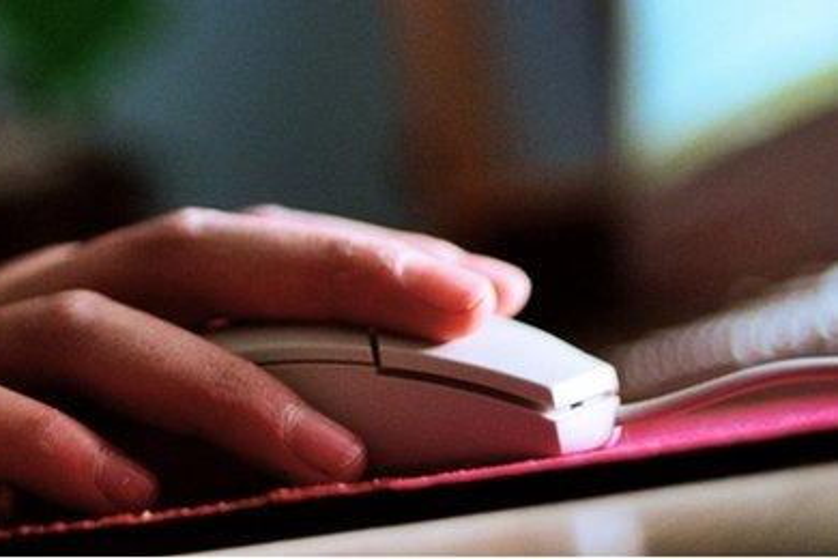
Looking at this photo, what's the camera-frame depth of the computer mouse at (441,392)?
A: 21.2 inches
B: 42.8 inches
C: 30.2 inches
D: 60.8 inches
A

